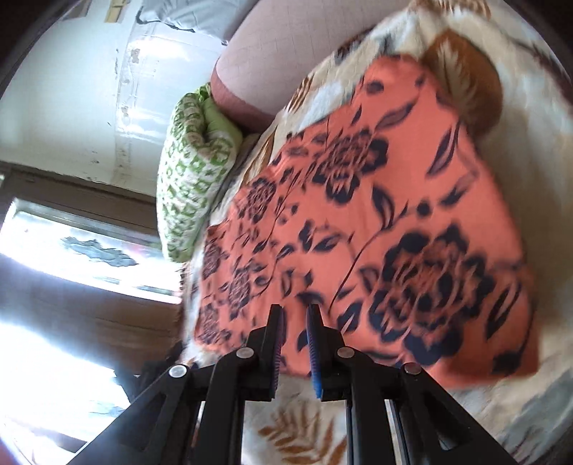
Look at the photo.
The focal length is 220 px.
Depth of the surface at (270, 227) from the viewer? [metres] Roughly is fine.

0.26

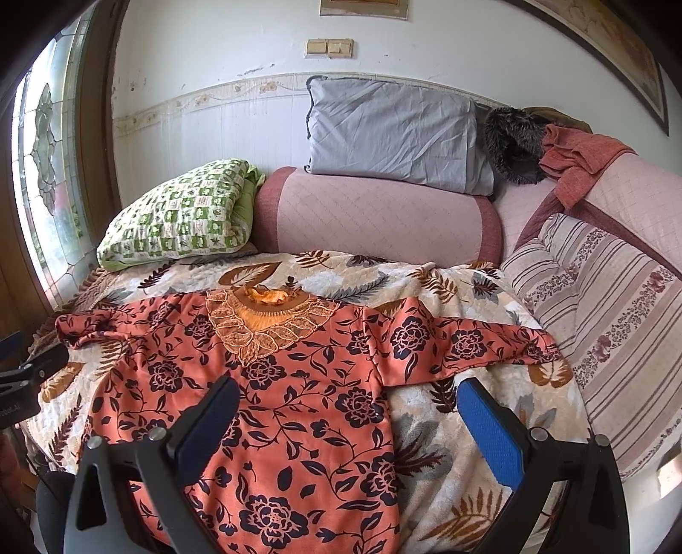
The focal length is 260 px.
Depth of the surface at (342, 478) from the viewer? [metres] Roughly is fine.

0.26

